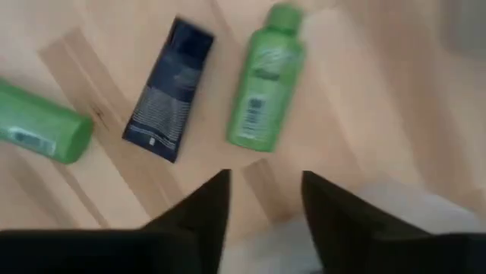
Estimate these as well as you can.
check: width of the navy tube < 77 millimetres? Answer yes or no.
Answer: yes
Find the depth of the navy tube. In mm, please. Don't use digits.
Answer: one hundred seventy millimetres
